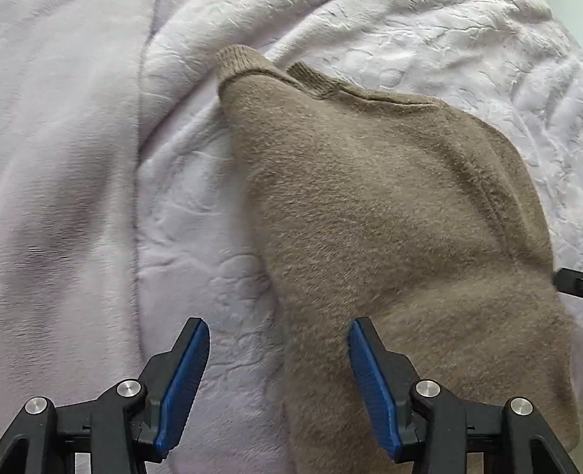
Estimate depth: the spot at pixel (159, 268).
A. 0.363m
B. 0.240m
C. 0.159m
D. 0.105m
C
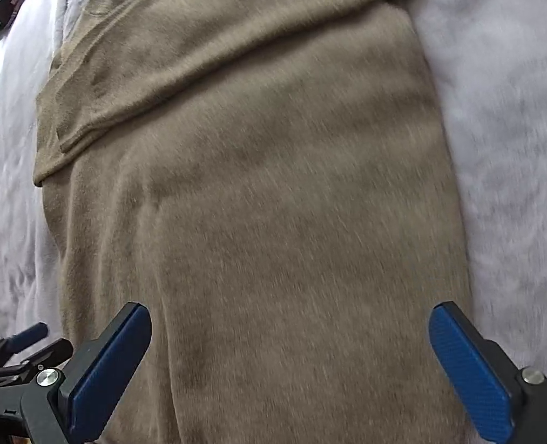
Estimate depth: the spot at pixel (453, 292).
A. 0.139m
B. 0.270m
A
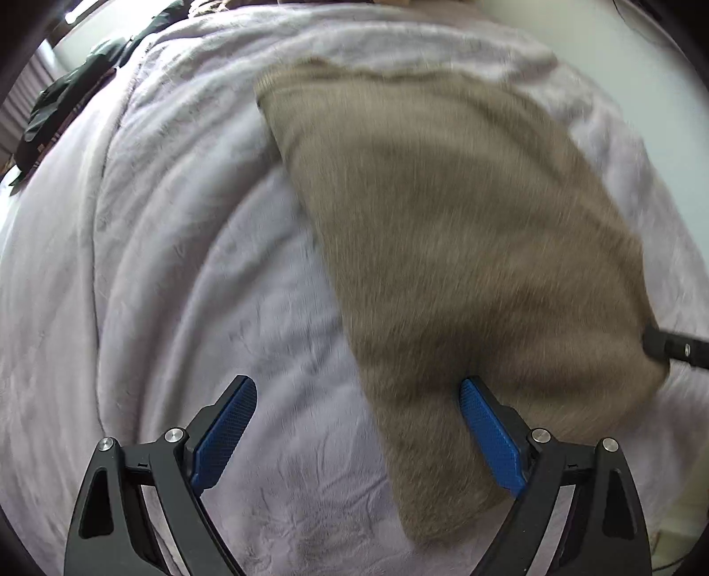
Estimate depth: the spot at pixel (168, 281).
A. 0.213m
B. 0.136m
B
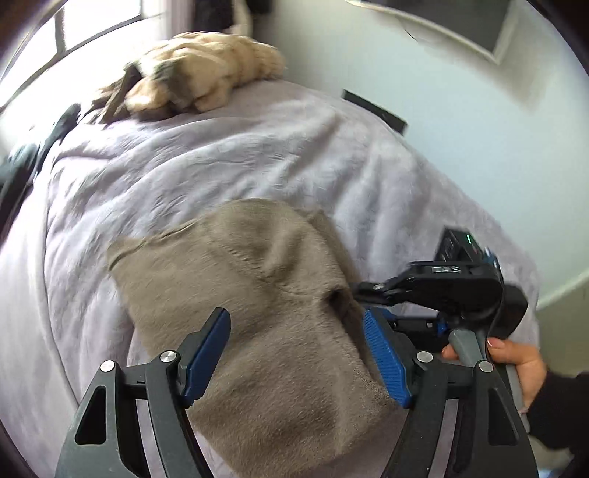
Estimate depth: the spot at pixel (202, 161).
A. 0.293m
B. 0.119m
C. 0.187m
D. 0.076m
A
